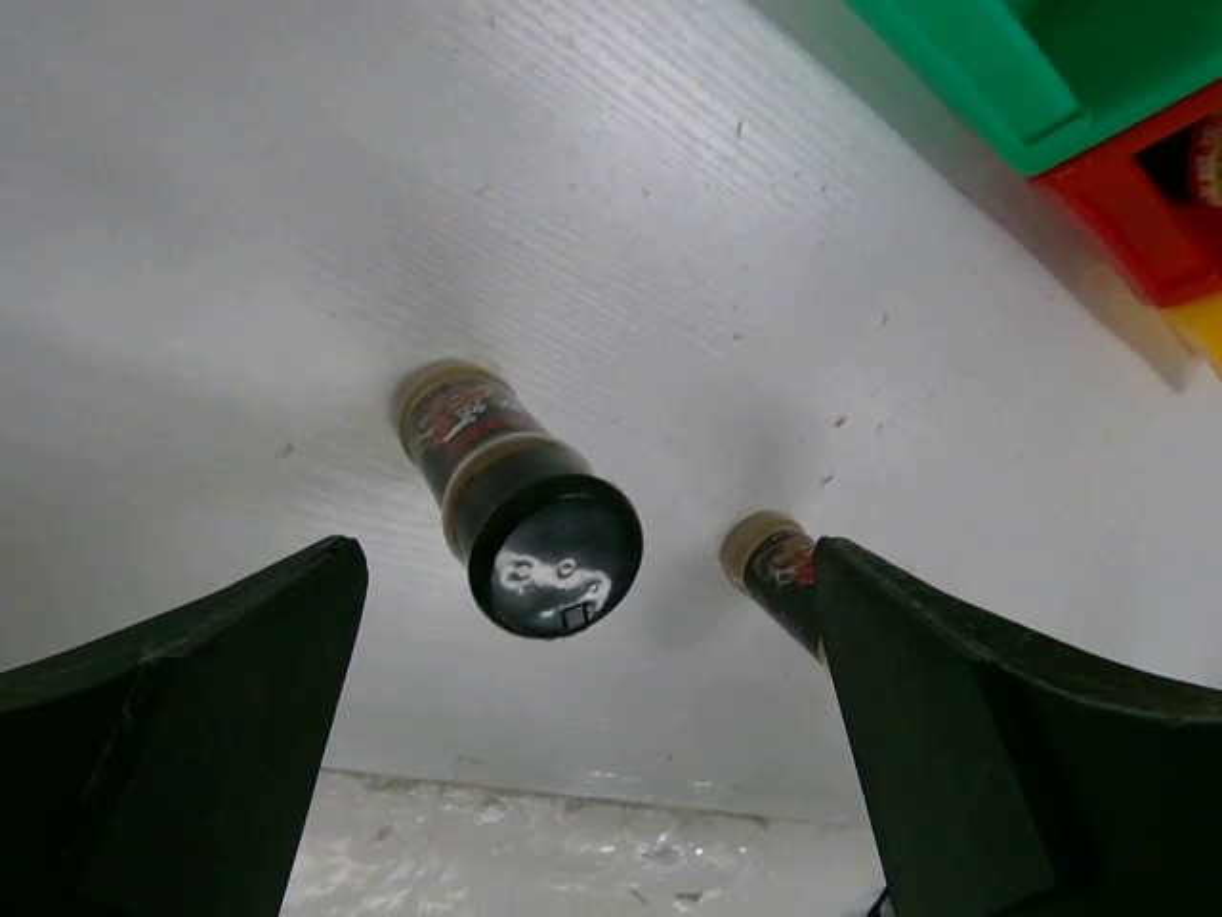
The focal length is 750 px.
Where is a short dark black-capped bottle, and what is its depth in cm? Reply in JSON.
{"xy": [545, 535], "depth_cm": 16.0}
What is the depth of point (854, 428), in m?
0.328
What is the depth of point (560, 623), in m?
0.171
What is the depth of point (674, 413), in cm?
28.6
